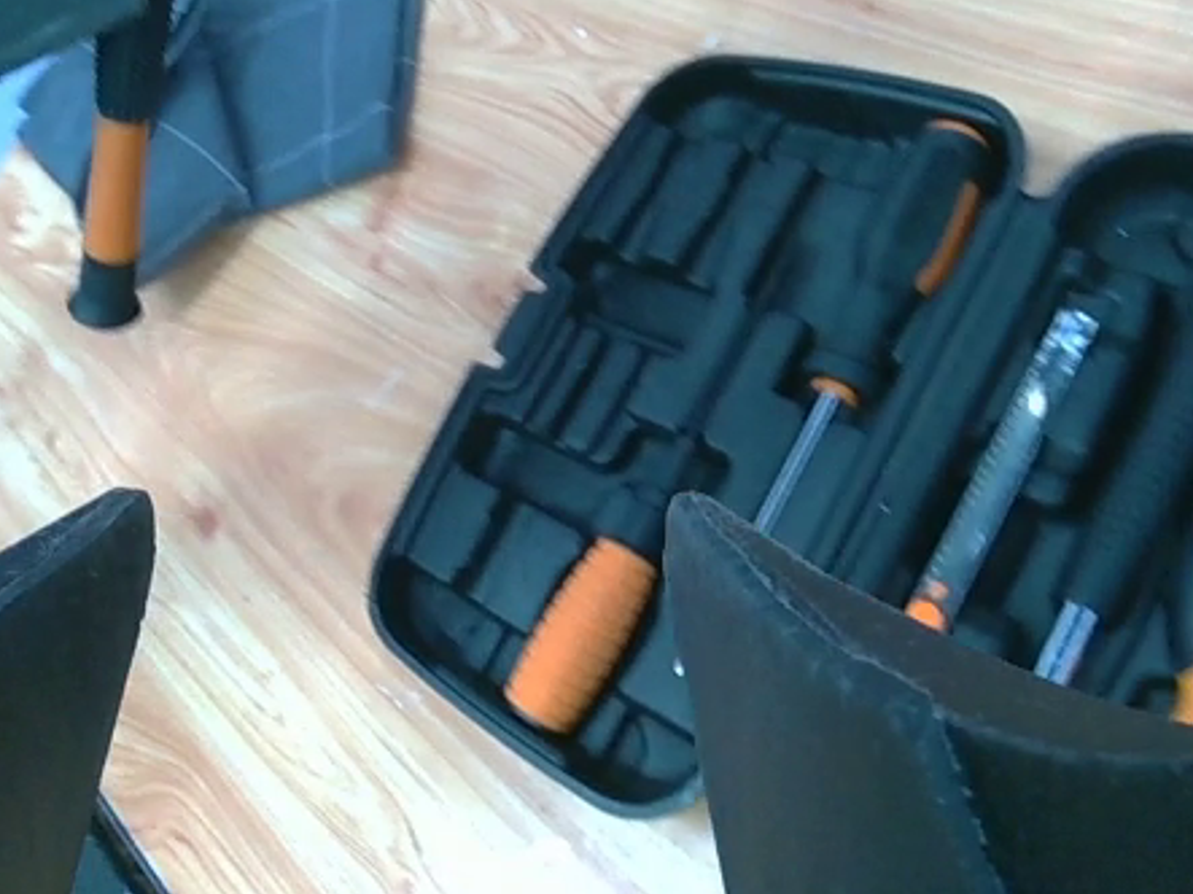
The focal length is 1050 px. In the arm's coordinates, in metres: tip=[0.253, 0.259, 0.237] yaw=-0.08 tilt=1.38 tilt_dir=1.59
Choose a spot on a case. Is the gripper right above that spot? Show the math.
Case: at (653, 375)
Going straight down, the gripper lands at: (773, 743)
Offset right in the image ≈ -0.018 m
Offset up in the image ≈ 0.119 m
Image right, in the arm's axes = (cos(yaw), sin(yaw)) = (cos(-0.08), sin(-0.08)) = (0.997, -0.080)
Image up, in the arm's axes = (-sin(yaw), cos(yaw)) = (0.080, 0.997)
Move = offset right * image right + offset up * image up = -0.018 * (0.997, -0.080) + 0.119 * (0.080, 0.997) = (-0.008, 0.120) m
Target = tip + move = (0.253, 0.259) + (-0.008, 0.120) = (0.245, 0.379) m
Distance to move = sqrt((-0.008)^2 + 0.120^2) = 0.120 m
Lined up (within 0.02 m)? 0.120 >= 0.02, so no
